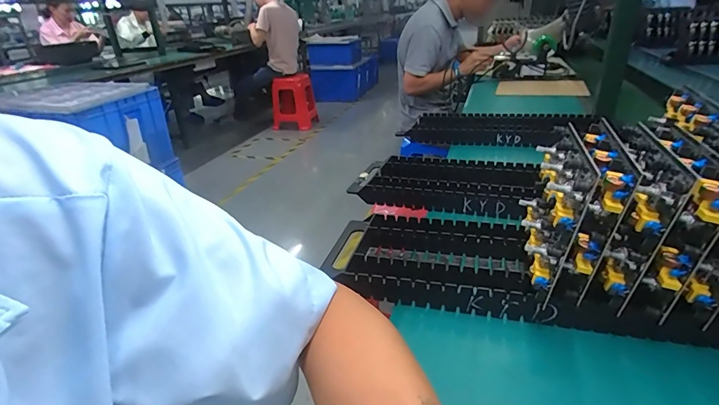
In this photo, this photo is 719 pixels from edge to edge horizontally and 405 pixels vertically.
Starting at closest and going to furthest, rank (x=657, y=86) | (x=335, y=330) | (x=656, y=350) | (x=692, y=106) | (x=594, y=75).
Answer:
(x=335, y=330) < (x=656, y=350) < (x=692, y=106) < (x=657, y=86) < (x=594, y=75)

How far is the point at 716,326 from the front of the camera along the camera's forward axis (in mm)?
331

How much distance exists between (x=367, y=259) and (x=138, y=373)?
0.26 m

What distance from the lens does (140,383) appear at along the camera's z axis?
0.24 meters

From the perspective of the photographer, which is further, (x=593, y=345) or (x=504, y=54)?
(x=504, y=54)

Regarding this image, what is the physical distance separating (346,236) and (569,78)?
118.3 centimetres

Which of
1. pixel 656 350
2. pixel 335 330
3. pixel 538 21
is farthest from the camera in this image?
pixel 538 21

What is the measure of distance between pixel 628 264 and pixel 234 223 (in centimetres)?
32.9

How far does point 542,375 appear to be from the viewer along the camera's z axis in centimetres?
34.0

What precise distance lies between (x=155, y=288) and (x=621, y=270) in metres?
0.37

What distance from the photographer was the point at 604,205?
0.33 metres

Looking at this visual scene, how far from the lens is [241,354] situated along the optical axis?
271 mm

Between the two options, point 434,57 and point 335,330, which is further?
point 434,57

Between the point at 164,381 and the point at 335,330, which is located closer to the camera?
the point at 164,381

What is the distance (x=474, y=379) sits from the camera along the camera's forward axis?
339 mm

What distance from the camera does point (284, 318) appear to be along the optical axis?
29.4cm

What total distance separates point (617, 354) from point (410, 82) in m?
1.49

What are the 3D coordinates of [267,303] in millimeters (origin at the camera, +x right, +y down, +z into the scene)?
(-67, 74, 291)

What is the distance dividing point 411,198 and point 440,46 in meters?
1.21

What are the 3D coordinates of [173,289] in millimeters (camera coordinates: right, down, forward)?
(-115, 54, 247)

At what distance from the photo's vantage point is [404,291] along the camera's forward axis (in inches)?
16.54

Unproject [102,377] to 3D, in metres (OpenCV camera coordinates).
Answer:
(-0.142, 0.096, 0.219)

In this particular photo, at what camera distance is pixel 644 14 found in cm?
199.5
